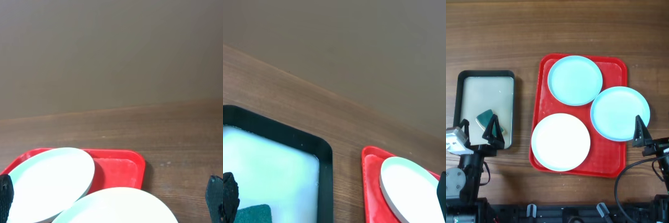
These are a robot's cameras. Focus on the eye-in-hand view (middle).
The gap between the jaw tips and the white plate at (406, 185) is about 0.357 m.
